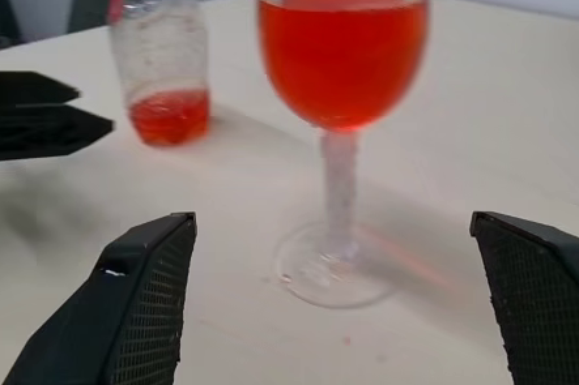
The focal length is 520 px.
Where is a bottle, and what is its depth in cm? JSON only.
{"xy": [158, 29], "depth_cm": 35.6}
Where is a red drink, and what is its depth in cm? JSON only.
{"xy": [344, 35], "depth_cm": 18.1}
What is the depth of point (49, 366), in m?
0.060
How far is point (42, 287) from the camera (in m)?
0.280
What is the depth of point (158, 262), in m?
0.081
